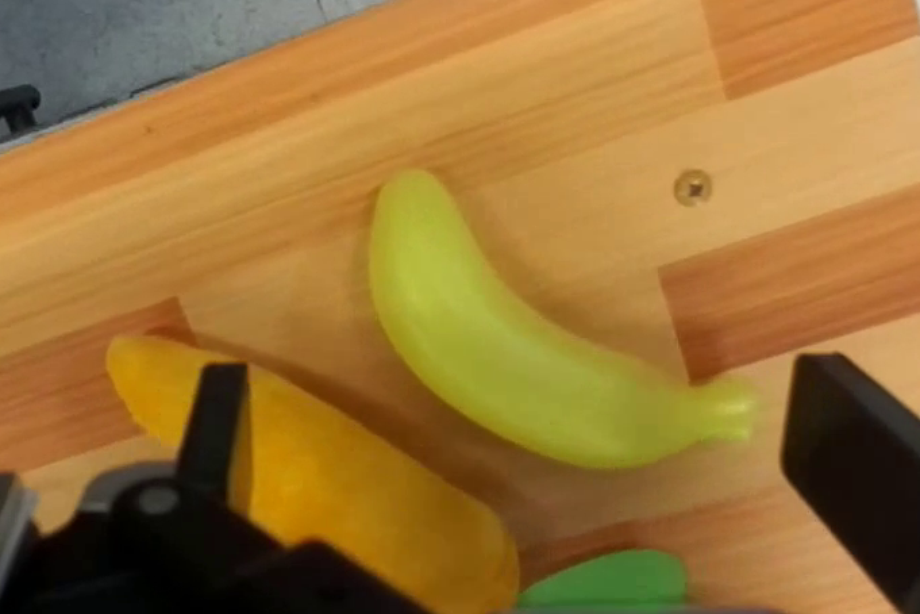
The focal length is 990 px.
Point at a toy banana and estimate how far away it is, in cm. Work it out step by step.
Location: (568, 396)
Edge pixels: (369, 242), (679, 449)
Size in pixels = √((679 − 369)² + (449 − 242)²) = 373 px
Physical size ≈ 8.5 cm
Distance = focal length × physical size ÷ size in pixels = 990 × 8.5 ÷ 373 = 22.6 cm
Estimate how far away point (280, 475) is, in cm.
21.5
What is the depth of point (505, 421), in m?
0.221
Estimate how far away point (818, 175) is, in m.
0.220
